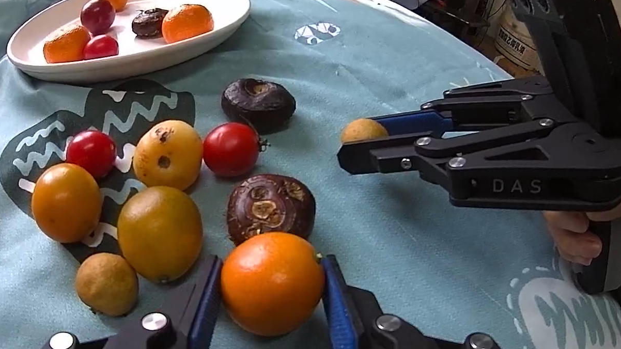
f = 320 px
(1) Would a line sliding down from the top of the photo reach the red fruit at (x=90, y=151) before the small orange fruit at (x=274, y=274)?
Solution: Yes
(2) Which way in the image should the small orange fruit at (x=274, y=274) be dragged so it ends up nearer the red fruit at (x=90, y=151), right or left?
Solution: Left
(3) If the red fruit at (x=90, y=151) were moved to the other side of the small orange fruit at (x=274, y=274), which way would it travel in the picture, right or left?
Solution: Right
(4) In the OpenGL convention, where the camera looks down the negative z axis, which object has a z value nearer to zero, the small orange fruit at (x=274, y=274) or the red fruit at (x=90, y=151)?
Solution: The small orange fruit
